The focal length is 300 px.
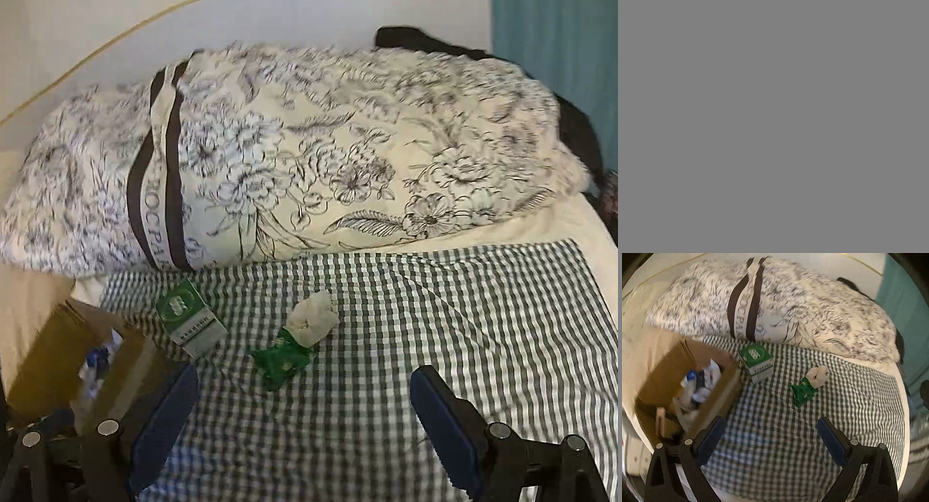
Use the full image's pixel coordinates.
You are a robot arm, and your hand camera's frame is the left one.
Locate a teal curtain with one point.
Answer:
[601,77]

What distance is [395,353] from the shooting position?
1.308 ft

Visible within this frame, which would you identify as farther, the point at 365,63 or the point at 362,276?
the point at 365,63

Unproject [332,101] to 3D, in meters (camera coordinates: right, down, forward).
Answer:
(0.047, -0.298, 0.548)

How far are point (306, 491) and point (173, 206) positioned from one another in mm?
526

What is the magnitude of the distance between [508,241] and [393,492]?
45.9cm

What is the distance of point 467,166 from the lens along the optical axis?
1.604ft

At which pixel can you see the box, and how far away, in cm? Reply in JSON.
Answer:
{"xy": [60, 361], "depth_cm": 39.2}

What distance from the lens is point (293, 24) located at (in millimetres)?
891

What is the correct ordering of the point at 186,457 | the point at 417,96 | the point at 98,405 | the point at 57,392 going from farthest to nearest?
the point at 417,96 → the point at 57,392 → the point at 186,457 → the point at 98,405

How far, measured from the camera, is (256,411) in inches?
14.81

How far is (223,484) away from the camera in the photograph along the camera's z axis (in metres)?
0.303

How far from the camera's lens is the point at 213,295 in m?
0.536

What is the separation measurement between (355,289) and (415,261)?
11.7 centimetres

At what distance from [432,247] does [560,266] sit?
10.02 inches

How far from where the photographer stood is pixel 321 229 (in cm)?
50.8

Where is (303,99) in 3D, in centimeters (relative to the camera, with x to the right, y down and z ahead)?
(-0.9, -30.7, 55.9)

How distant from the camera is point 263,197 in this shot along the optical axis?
1.708ft

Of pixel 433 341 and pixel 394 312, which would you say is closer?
pixel 433 341
